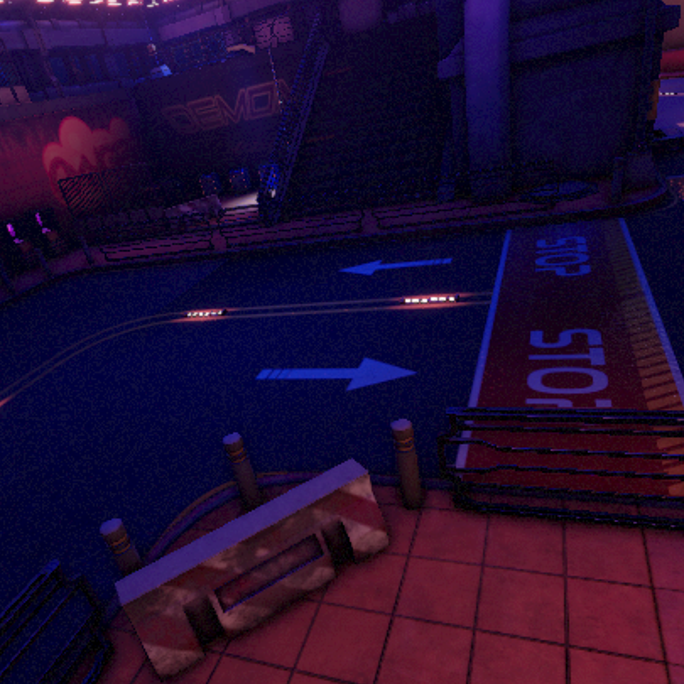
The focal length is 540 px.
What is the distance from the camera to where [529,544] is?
5125mm

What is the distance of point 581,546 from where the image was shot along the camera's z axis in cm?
502

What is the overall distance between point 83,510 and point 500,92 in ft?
50.1

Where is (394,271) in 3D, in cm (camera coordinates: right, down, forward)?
(125, -168, 1388)

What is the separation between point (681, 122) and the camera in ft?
78.5

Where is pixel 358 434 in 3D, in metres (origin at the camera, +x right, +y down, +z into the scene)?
(0.22, 1.36, 7.62)

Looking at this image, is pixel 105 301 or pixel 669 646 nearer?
pixel 669 646

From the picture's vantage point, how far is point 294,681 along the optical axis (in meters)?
4.17

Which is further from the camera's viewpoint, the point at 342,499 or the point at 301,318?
the point at 301,318

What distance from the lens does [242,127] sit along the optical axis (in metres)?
29.6

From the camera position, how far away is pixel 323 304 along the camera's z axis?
12.6 metres

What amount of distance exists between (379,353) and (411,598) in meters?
5.51

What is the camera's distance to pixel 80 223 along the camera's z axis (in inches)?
984

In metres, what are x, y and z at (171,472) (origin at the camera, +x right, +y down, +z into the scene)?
(-2.50, 1.92, 7.56)

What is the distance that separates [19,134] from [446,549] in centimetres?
2600

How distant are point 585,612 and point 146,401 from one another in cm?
791

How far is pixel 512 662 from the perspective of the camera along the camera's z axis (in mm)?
4073

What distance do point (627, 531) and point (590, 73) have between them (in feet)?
50.4

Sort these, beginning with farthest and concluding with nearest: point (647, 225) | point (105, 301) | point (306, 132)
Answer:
point (306, 132)
point (105, 301)
point (647, 225)

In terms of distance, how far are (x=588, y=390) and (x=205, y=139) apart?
91.3ft

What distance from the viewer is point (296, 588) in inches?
191

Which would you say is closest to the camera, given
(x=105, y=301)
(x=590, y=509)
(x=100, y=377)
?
(x=590, y=509)

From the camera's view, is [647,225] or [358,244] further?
[358,244]
